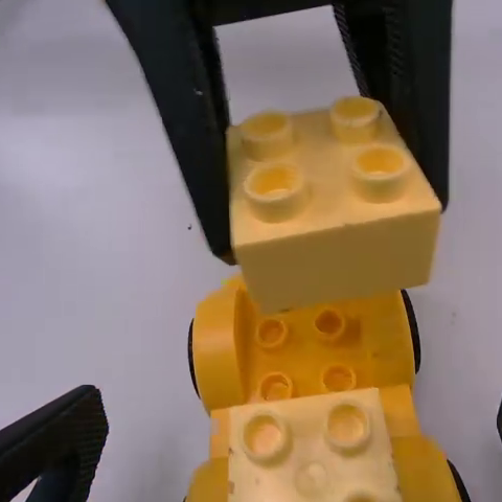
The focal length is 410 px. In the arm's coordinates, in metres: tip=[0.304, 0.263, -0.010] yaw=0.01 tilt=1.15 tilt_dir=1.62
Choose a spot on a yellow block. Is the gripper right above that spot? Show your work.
Yellow block: pixel (338, 256)
Where the gripper would land: (300, 406)
Offset right in the picture ~ 0.011 m
Offset up in the picture ~ 0.008 m
Picture right, in the arm's axes = (cos(yaw), sin(yaw)) = (cos(0.01), sin(0.01)) = (1.000, 0.010)
Picture up, in the arm's axes = (-sin(yaw), cos(yaw)) = (-0.010, 1.000)
Move = offset right * picture right + offset up * picture up = 0.011 * (1.000, 0.010) + 0.008 * (-0.010, 1.000) = (0.011, 0.008) m
Target = tip + move = (0.304, 0.263) + (0.011, 0.008) = (0.315, 0.271) m
Distance to move = sqrt(0.011**2 + 0.008**2) = 0.014 m
Lined up (within 0.02 m)? 0.014 < 0.02, so yes
